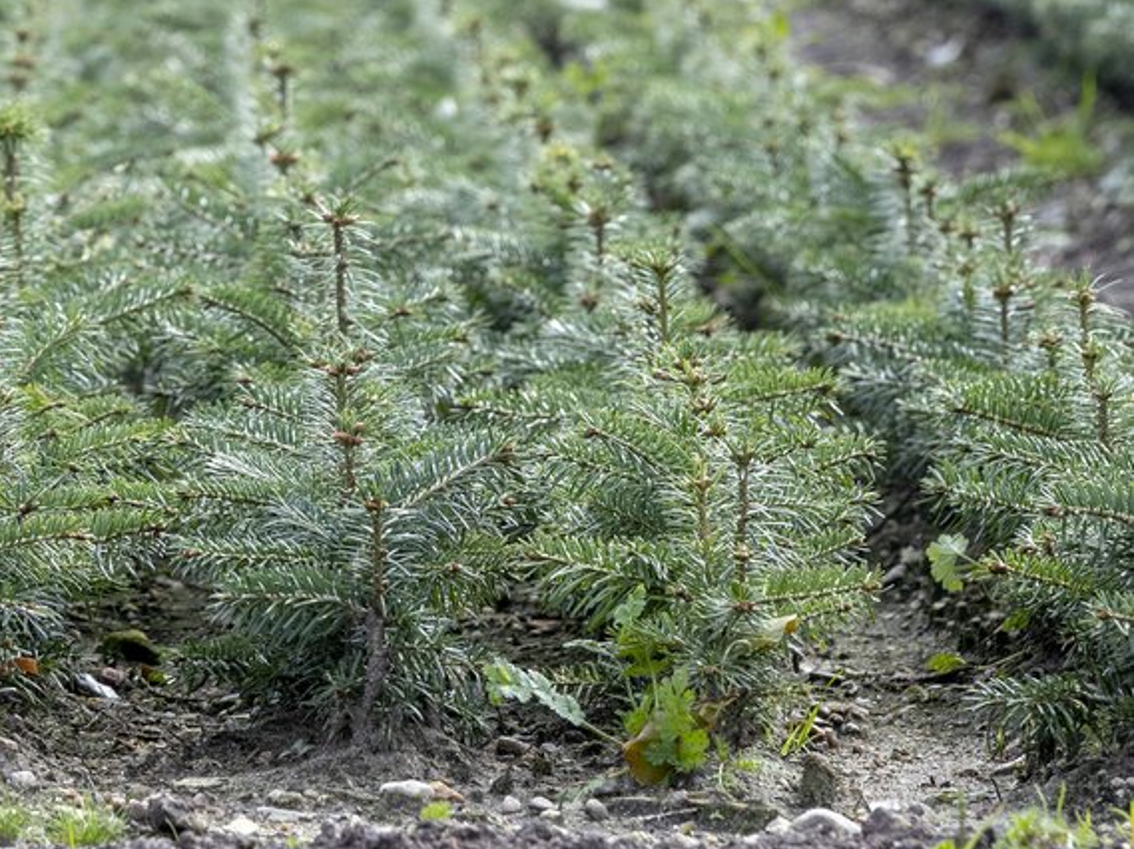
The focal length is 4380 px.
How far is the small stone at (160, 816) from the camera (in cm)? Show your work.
Opposite edges: (128, 801), (206, 828)
True span ≈ 11.6 cm
Span in the image = √((206 − 128)² + (828 − 801)²) = 83 px
Depth = focal length × true span / span in the image = 4380 × 11.6 / 83 = 612.1 cm
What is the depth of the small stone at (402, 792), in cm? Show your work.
Opposite edges: (377, 794), (434, 791)
True span ≈ 8.6 cm
Span in the image = √((434 − 377)² + (794 − 791)²) = 57 px
Depth = focal length × true span / span in the image = 4380 × 8.6 / 57 = 660.8 cm
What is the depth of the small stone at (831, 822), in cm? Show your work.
Opposite edges: (791, 822), (862, 828)
True span ≈ 10.1 cm
Span in the image = √((862 − 791)² + (828 − 822)²) = 71 px
Depth = focal length × true span / span in the image = 4380 × 10.1 / 71 = 623.1 cm
